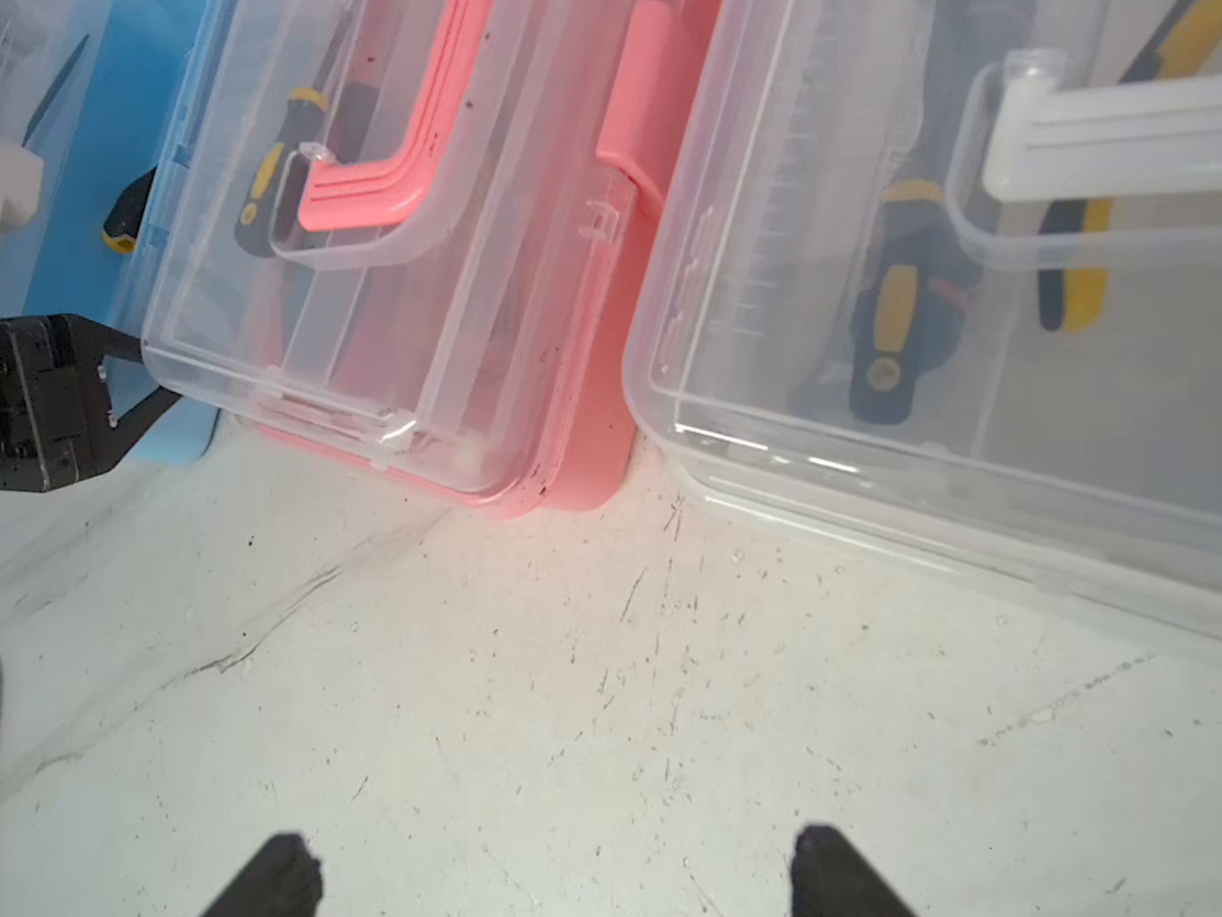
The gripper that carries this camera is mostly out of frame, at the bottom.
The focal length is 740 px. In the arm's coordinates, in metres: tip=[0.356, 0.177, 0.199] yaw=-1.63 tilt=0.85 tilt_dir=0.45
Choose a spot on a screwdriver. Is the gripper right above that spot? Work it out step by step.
Screwdriver: pixel (269, 171)
Where the gripper would land: (814, 743)
Error right in the image ≈ -0.145 m
Error up in the image ≈ 0.177 m
Image right, in the arm's axes = (cos(yaw), sin(yaw)) = (cos(-1.63), sin(-1.63)) = (-0.059, -0.998)
Image up, in the arm's axes = (-sin(yaw), cos(yaw)) = (0.998, -0.059)
Move = error right · image right + error up · image up = -0.145 · (-0.059, -0.998) + 0.177 · (0.998, -0.059) = (0.185, 0.134) m
New position = tip + move = (0.356, 0.177) + (0.185, 0.134) = (0.541, 0.311) m
Distance to move = √(0.185² + 0.134²) = 0.228 m
Lined up (within 0.02 m)? 0.228 ≥ 0.02, so no
